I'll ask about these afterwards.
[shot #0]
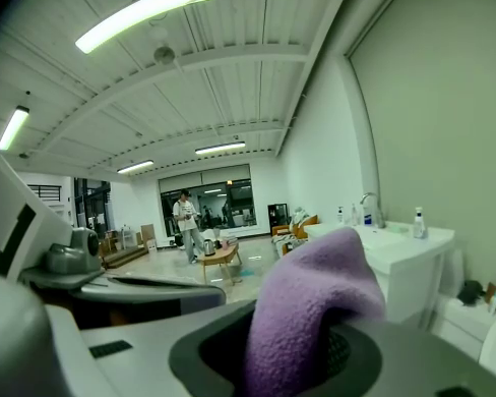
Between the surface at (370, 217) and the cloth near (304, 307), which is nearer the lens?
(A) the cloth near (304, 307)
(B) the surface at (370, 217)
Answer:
(A)
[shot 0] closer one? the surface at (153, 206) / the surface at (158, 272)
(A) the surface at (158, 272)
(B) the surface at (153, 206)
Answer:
(A)
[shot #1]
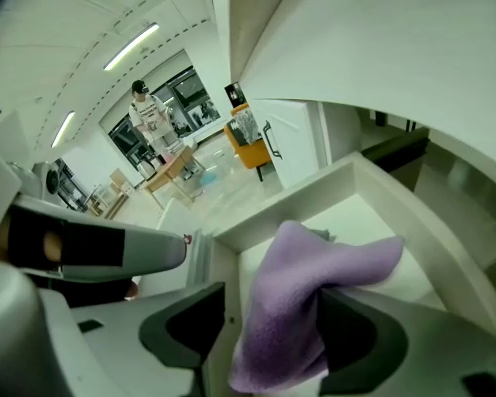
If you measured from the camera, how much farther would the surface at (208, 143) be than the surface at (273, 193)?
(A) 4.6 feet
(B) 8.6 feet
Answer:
(B)
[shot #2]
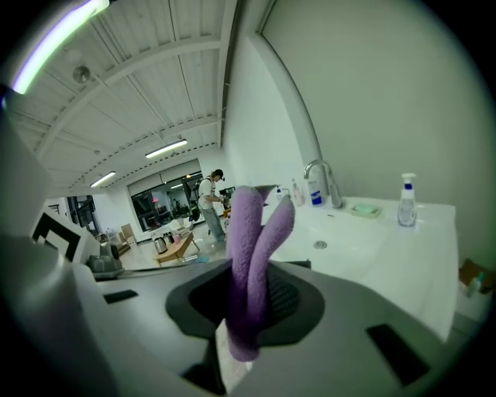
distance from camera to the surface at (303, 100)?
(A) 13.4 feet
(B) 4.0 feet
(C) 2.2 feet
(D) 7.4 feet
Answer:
(C)
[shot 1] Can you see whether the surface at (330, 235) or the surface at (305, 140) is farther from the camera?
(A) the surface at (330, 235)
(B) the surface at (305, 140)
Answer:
(B)
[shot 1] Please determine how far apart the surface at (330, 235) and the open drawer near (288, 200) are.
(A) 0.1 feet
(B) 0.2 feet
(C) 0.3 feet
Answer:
(B)
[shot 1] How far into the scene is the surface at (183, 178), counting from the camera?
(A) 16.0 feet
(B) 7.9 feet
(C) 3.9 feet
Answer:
(B)
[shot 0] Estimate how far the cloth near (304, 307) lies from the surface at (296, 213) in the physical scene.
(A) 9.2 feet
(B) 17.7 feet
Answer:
(A)
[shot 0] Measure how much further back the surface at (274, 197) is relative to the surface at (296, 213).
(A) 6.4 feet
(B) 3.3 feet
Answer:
(A)
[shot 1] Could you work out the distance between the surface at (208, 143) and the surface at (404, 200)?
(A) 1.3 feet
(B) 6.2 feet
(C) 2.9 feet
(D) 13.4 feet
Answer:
(D)
